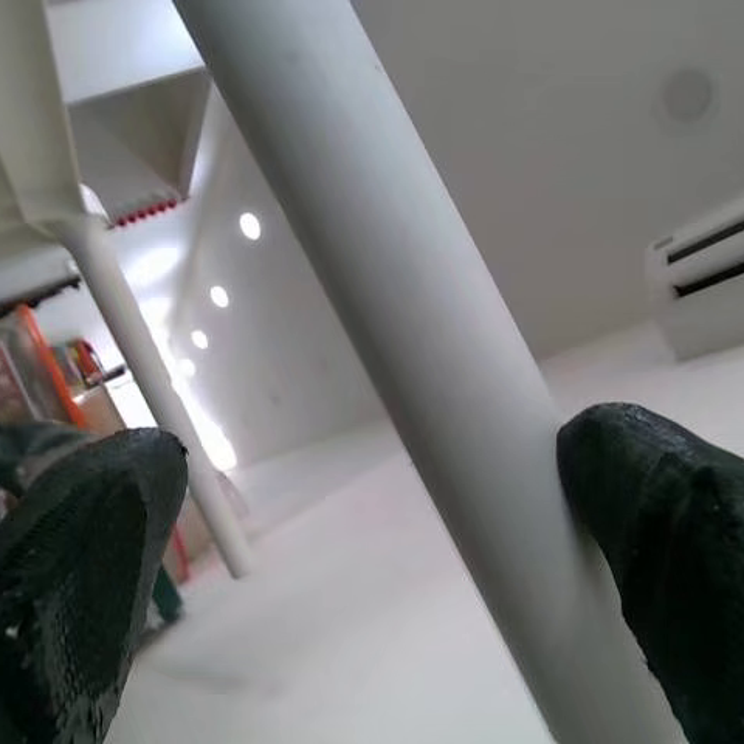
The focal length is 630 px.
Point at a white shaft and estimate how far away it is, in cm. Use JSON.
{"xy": [296, 68], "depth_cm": 8.7}
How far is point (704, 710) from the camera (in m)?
0.07
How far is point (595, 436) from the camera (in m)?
0.08
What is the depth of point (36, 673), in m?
0.06
